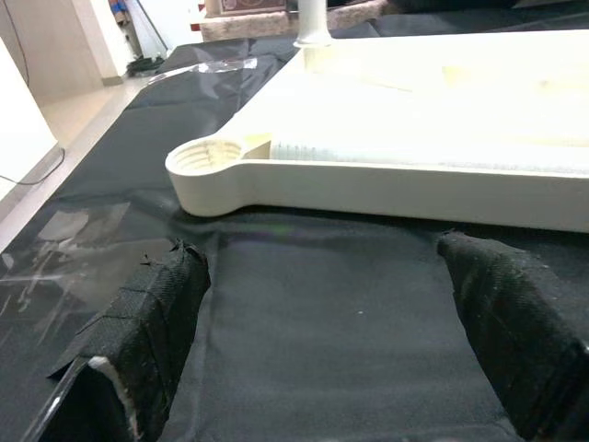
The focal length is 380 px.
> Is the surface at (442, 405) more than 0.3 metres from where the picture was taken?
No.
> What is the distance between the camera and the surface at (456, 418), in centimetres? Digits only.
13.7
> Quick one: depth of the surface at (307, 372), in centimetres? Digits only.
15.7
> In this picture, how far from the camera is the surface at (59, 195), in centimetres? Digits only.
30.5
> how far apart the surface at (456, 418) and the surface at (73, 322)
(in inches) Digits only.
7.2
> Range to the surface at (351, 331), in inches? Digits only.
6.8
